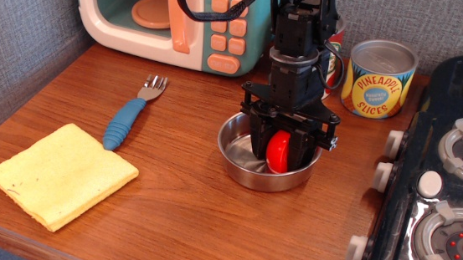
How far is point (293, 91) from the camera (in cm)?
42.5
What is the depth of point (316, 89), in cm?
44.6
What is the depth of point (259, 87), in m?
0.467
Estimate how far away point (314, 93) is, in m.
0.447
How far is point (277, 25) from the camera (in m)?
0.405
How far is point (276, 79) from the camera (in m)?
0.433
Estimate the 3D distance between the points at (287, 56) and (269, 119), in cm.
7.1
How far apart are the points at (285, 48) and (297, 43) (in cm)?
1.2
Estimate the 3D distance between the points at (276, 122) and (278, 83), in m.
0.043
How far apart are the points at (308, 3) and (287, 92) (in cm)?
7.2
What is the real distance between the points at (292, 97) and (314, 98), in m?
0.033
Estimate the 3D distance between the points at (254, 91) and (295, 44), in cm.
6.7
